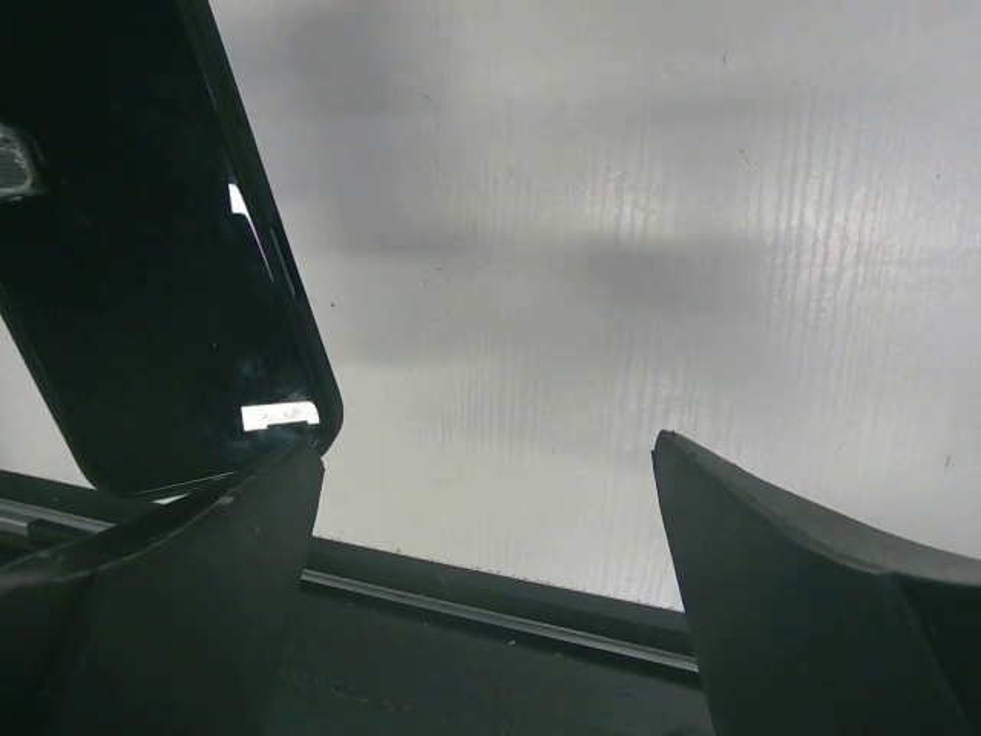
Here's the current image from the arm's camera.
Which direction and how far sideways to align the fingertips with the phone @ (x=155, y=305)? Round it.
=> Left by 8 centimetres
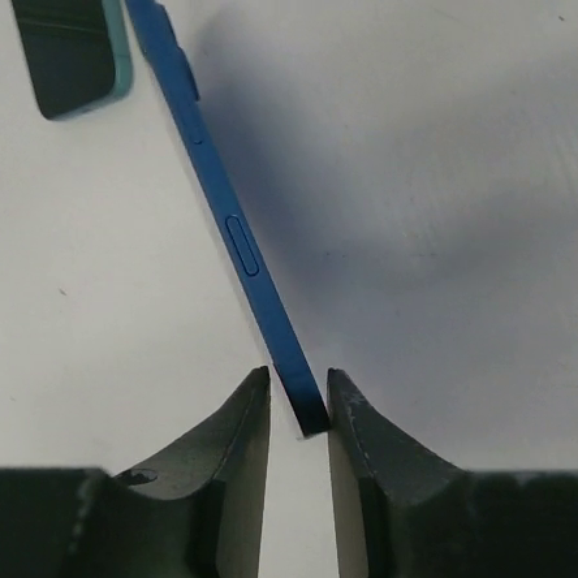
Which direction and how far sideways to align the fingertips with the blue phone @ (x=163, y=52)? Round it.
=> Left by 4 centimetres
